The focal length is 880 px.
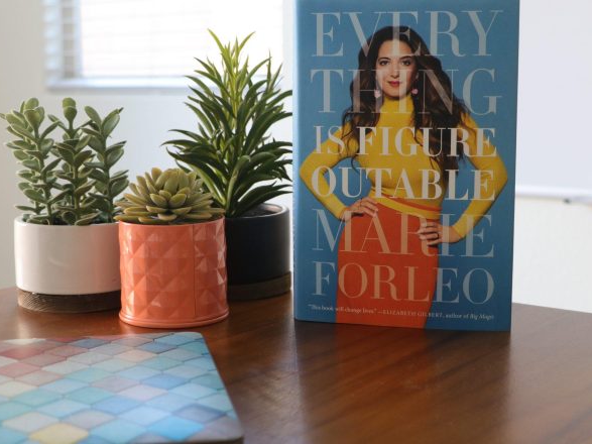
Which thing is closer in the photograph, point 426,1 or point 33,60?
point 426,1

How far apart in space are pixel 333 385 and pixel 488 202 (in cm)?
25

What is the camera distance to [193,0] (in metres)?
2.34

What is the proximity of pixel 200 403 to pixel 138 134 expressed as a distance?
1.90 metres

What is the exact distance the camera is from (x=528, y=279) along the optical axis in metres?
1.89

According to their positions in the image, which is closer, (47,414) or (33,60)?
(47,414)

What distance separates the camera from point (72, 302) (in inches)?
34.1

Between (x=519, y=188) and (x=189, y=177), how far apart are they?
47.0 inches

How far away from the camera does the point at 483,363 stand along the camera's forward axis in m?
0.72

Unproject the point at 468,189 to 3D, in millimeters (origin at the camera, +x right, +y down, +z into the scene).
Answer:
(157, -30, 804)

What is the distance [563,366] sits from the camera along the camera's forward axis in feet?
2.36

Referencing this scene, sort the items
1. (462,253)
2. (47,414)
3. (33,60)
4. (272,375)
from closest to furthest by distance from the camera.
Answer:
(47,414) < (272,375) < (462,253) < (33,60)

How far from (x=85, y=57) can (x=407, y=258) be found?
1959mm

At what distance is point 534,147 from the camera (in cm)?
184

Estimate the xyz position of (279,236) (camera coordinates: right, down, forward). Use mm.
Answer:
(-17, 15, 926)

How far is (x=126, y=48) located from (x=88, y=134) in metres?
1.66

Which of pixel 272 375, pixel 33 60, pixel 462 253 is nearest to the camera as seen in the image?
pixel 272 375

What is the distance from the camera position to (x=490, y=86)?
31.1 inches

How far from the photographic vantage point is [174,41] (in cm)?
239

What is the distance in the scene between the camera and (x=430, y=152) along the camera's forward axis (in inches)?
31.7

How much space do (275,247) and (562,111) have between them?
3.50ft

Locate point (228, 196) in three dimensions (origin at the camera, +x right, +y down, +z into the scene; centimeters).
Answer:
(-7, -3, 91)

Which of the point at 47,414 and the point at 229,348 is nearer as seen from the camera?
the point at 47,414
